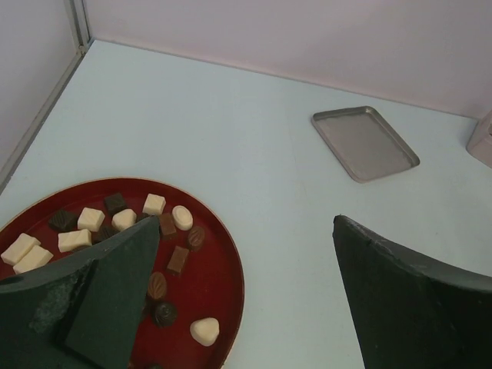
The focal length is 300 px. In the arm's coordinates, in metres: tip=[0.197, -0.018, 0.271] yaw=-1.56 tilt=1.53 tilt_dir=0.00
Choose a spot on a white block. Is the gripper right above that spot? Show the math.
White block: at (18, 250)
Spot straight below the gripper: (201, 331)
Error right in the image ~ -0.221 m
Error up in the image ~ 0.075 m
Image right, in the arm's axes = (cos(yaw), sin(yaw)) = (cos(-1.56), sin(-1.56)) = (0.011, -1.000)
Image up, in the arm's axes = (-sin(yaw), cos(yaw)) = (1.000, 0.011)
Move = error right * image right + error up * image up = -0.221 * (0.011, -1.000) + 0.075 * (1.000, 0.011) = (0.073, 0.222) m
Target = tip + move = (0.197, -0.018) + (0.073, 0.222) = (0.270, 0.204) m
Length of the move = sqrt(0.073**2 + 0.222**2) = 0.234 m
Lined up (within 0.02 m)? 0.234 >= 0.02, so no
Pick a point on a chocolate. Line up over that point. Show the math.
Chocolate: at (195, 240)
Spot straight below the gripper: (201, 331)
Error right in the image ~ -0.018 m
Error up in the image ~ 0.113 m
Image right, in the arm's axes = (cos(yaw), sin(yaw)) = (cos(-1.56), sin(-1.56)) = (0.011, -1.000)
Image up, in the arm's axes = (-sin(yaw), cos(yaw)) = (1.000, 0.011)
Move = error right * image right + error up * image up = -0.018 * (0.011, -1.000) + 0.113 * (1.000, 0.011) = (0.113, 0.019) m
Target = tip + move = (0.197, -0.018) + (0.113, 0.019) = (0.310, 0.001) m
Length of the move = sqrt(0.113**2 + 0.019**2) = 0.115 m
Lined up already (within 0.02 m)? 0.115 >= 0.02, so no
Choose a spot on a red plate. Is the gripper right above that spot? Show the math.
Red plate: at (209, 288)
Spot straight below the gripper: (201, 331)
Error right in the image ~ 0.008 m
Error up in the image ~ 0.053 m
Image right, in the arm's axes = (cos(yaw), sin(yaw)) = (cos(-1.56), sin(-1.56)) = (0.011, -1.000)
Image up, in the arm's axes = (-sin(yaw), cos(yaw)) = (1.000, 0.011)
Move = error right * image right + error up * image up = 0.008 * (0.011, -1.000) + 0.053 * (1.000, 0.011) = (0.053, -0.007) m
Target = tip + move = (0.197, -0.018) + (0.053, -0.007) = (0.250, -0.025) m
Length of the move = sqrt(0.053**2 + (-0.007)**2) = 0.053 m
Lined up (within 0.02 m)? 0.053 >= 0.02, so no
